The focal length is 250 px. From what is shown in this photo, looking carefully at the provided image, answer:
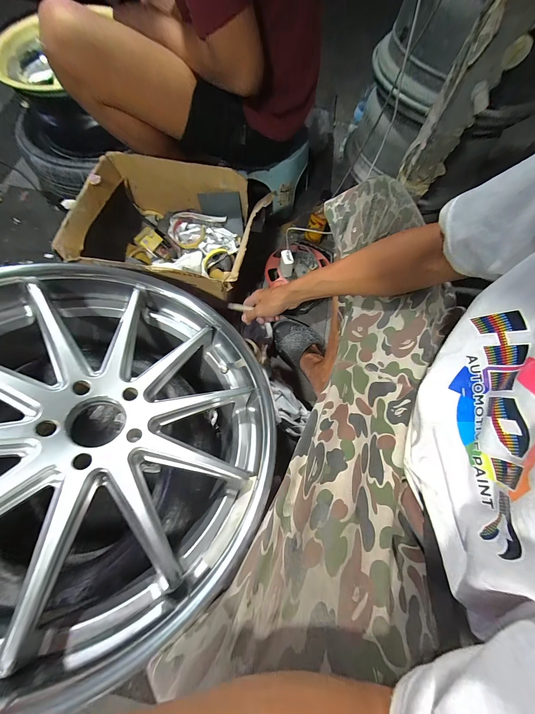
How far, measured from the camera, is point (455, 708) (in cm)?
14.6

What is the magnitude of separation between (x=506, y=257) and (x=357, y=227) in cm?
23.4

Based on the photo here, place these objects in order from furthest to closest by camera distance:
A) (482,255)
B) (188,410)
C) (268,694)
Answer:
(188,410) → (482,255) → (268,694)

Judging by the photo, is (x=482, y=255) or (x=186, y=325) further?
(x=186, y=325)

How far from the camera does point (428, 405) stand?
1.015 feet

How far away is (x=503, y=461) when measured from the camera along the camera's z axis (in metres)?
0.23

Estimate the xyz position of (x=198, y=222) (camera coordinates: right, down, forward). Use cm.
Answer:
(-18.3, -35.8, 67.0)

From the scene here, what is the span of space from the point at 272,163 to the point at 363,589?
952 millimetres

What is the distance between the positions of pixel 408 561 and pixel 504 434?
18.0 cm

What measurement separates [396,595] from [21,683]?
0.37 metres

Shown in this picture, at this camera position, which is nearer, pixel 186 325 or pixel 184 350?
pixel 184 350

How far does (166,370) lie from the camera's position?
0.44 meters

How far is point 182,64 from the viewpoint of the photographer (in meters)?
0.52

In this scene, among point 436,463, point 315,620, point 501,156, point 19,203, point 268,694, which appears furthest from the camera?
point 501,156

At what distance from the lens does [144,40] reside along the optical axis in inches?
18.77

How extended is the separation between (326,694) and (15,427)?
41.8 centimetres

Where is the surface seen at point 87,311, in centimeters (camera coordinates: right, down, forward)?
(-33.9, -8.5, 47.4)

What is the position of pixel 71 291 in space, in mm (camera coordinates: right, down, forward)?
(-353, -117, 454)

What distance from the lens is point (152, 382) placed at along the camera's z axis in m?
0.42

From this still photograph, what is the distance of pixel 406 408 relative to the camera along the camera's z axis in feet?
1.08

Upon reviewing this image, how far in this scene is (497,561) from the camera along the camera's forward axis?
7.54 inches

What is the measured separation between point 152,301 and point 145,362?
5.59 inches

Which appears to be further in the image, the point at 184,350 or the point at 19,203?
the point at 19,203
